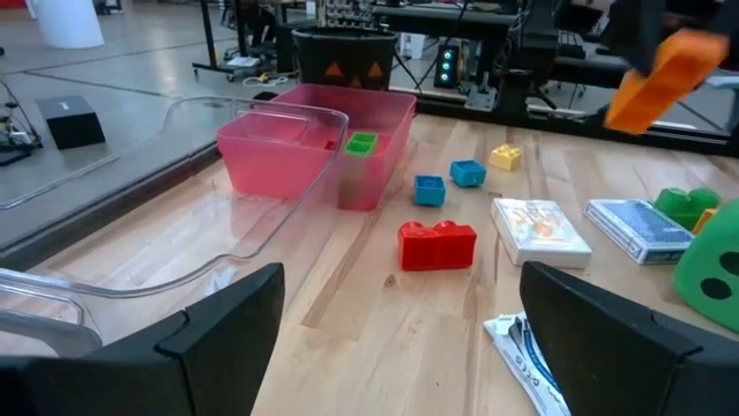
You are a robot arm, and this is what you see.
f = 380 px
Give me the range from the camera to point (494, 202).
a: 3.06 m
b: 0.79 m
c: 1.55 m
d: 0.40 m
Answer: d
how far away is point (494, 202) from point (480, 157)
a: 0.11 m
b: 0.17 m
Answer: b
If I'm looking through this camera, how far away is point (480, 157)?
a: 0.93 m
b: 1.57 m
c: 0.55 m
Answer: c
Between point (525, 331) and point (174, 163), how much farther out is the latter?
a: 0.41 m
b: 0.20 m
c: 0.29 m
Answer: b
